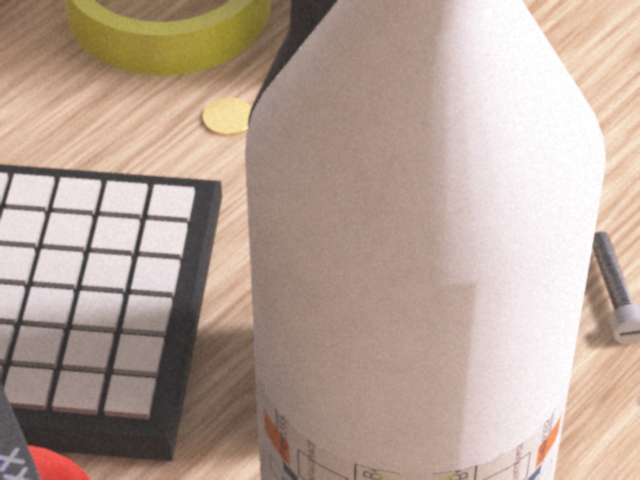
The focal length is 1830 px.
1. Looking at this photo, is the surface at x=136, y=441 or the surface at x=625, y=12 farther from where the picture was taken?
surface at x=625, y=12
2. Could you check if the surface at x=605, y=105 is closer to the camera than 30 centimeters?
Nope.
3. Please estimate how far the coin located at x=227, y=117 lies from the bolt located at x=617, y=292. In cm, please.
19
4. Does the camera see the surface at x=133, y=195 from a shorter distance than the surface at x=566, y=264?
Nope.
5. Is the coin located at x=227, y=117 more than 30 centimeters from where the picture was taken?
Yep.
6. Is the distance from the camera to the bolt located at x=617, y=292 smaller than the distance from the camera to the surface at x=513, y=136?
Nope.
7. Please tell me the depth of the surface at x=36, y=404 as seen from the camera. In cm, please.
66
8. Distance, the surface at x=513, y=136 to the surface at x=133, y=195 (cm)?
34
